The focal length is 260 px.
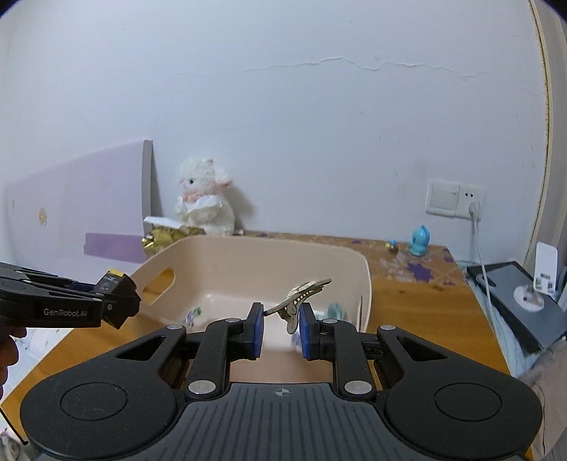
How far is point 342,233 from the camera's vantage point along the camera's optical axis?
0.704 metres

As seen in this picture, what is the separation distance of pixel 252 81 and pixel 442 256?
657mm

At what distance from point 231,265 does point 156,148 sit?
539mm

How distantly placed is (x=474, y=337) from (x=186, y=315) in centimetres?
49.0

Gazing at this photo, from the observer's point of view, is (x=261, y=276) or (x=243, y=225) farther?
(x=243, y=225)

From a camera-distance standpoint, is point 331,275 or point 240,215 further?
point 240,215

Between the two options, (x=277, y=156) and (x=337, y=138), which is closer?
(x=337, y=138)

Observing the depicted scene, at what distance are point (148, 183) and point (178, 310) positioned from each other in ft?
1.641

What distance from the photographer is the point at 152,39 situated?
1.797ft

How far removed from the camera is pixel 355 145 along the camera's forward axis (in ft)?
1.956

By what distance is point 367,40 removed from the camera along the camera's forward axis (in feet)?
1.527

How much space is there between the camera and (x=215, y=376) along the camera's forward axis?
6.1cm

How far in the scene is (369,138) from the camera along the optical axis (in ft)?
1.901

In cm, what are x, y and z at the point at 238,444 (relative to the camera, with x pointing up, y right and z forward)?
(-3.7, -0.9, 3.9)

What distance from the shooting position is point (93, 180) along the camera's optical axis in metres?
0.736

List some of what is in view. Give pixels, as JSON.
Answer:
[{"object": "metal hair clip", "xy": [301, 296]}]

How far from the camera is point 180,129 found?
0.672m

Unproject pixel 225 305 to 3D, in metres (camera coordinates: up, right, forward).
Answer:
(-0.099, -0.103, 0.448)
